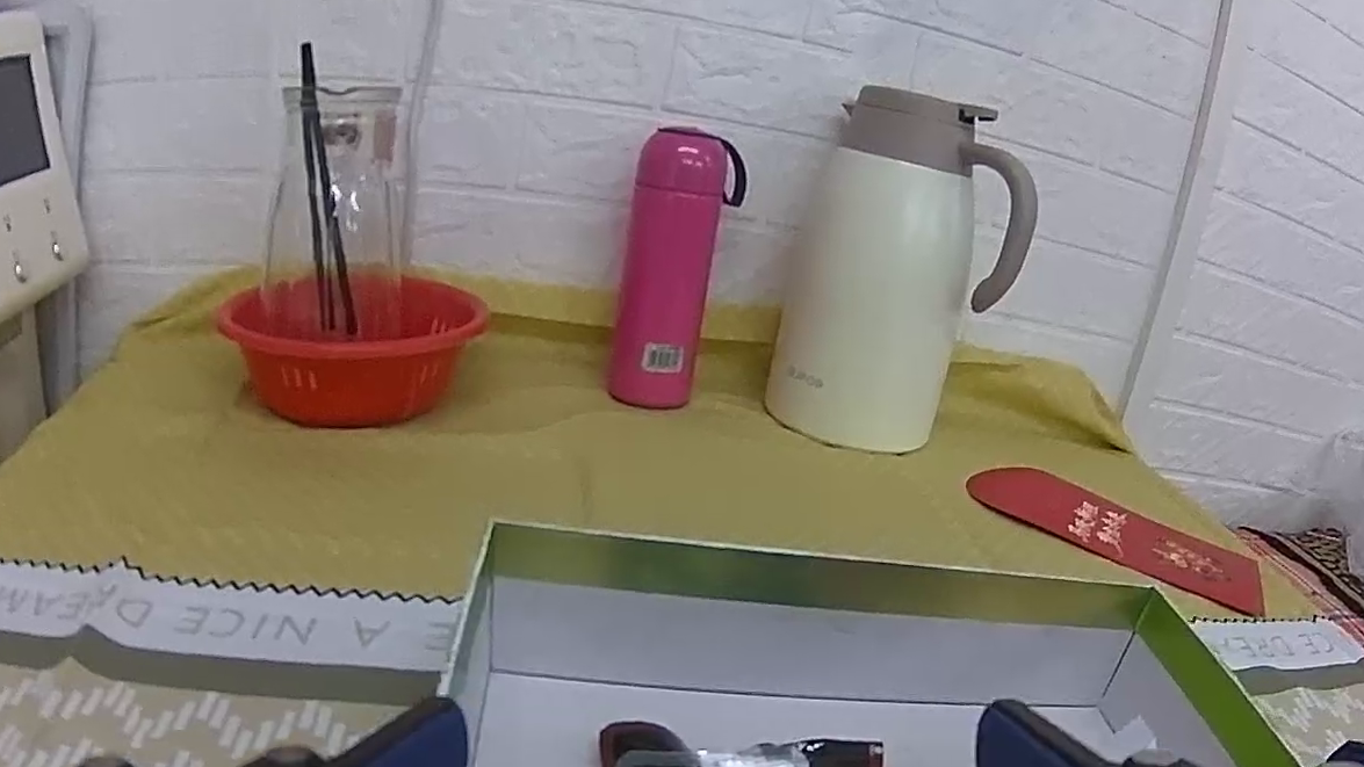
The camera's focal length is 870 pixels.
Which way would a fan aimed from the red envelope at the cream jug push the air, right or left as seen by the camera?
left
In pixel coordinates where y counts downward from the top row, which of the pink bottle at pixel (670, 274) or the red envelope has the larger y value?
the red envelope
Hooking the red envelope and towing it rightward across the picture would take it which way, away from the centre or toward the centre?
away from the centre
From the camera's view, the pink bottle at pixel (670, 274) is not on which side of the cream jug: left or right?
right
